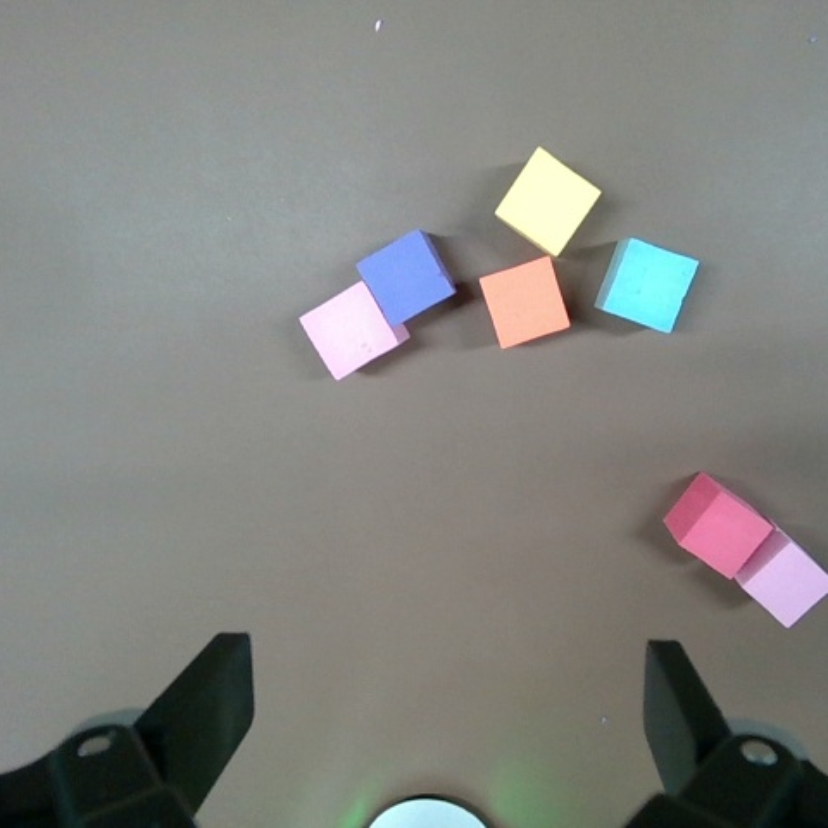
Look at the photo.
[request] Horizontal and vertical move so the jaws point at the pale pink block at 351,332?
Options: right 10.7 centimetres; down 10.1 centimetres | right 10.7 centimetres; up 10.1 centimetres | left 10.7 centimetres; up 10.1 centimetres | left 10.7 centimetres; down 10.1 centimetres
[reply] left 10.7 centimetres; up 10.1 centimetres
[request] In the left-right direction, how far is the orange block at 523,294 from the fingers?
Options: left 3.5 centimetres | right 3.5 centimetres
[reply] right 3.5 centimetres
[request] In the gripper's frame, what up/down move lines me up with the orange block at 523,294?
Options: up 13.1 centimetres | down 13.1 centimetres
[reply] up 13.1 centimetres
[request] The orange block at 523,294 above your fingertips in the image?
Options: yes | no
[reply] yes
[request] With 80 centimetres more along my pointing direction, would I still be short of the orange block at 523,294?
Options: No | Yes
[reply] No
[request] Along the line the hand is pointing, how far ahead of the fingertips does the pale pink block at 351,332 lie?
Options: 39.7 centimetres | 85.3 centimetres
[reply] 39.7 centimetres
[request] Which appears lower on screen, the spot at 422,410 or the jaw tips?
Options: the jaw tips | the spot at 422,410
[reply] the jaw tips
